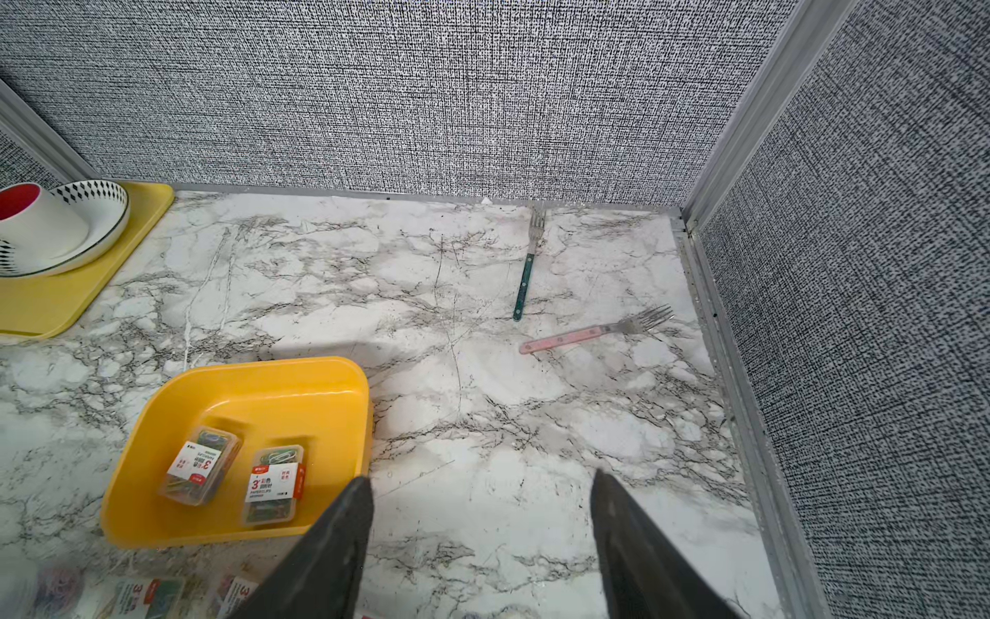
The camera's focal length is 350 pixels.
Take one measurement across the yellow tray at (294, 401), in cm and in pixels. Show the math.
Real size ≈ 25.1 cm
Edge pixels: (118, 462), (371, 440)
Size in pixels = √((371 - 118)² + (462 - 440)²) = 254 px
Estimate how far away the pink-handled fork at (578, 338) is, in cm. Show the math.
Real size ≈ 23.3 cm
Edge pixels: (523, 354), (673, 313)
Size in pixels = √((673 - 523)² + (354 - 313)²) = 156 px
Distance = focal length × real size / size in pixels = 350 × 23.3 / 156 = 52.3 cm
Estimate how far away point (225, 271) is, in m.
0.567
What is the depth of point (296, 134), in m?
0.612
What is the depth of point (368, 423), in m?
0.380
